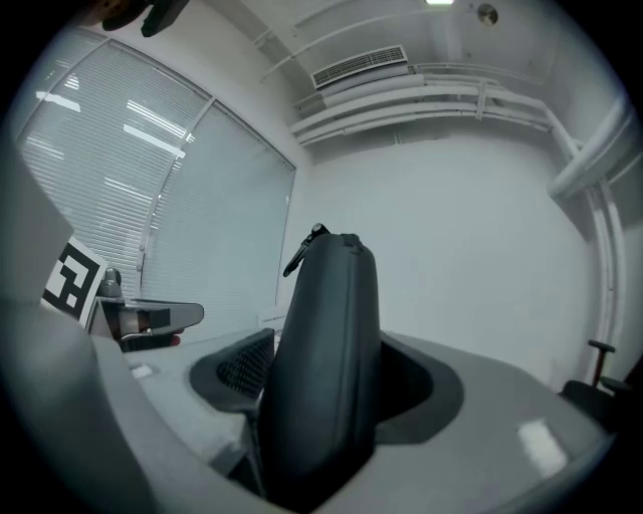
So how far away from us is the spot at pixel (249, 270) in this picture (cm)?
115.5 cm

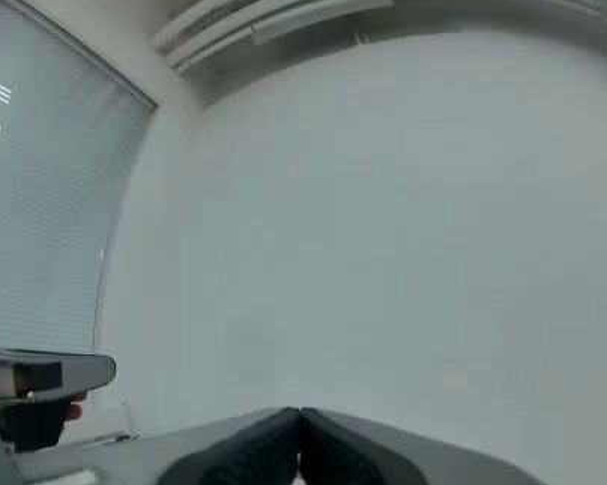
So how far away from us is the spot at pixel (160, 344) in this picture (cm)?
83.9 cm

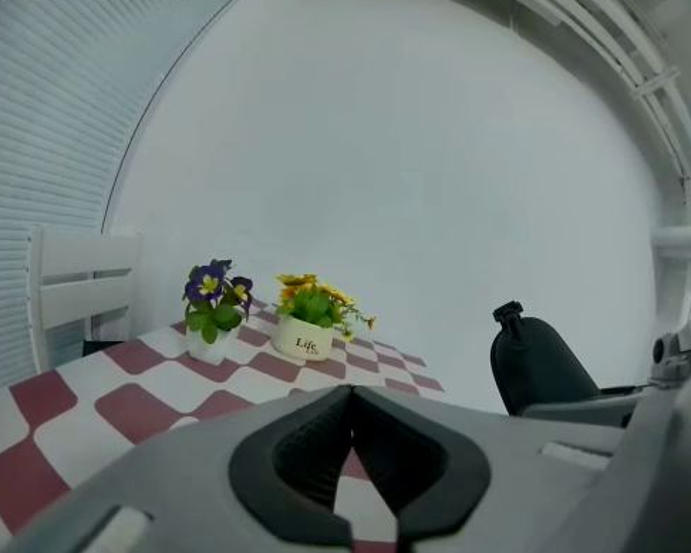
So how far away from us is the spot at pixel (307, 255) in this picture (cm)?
70.6 cm

